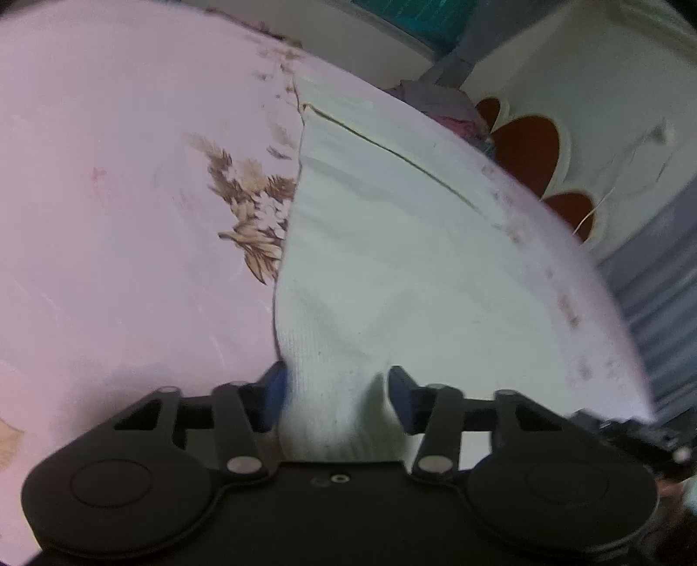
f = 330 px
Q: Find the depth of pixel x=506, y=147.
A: ~149.5 cm
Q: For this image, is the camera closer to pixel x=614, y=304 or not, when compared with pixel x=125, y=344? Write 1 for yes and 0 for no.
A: 0
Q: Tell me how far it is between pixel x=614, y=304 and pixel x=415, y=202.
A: ~99.9 cm
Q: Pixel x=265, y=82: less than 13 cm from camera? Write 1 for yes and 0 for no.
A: 0
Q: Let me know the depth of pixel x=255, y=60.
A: ~34.2 cm
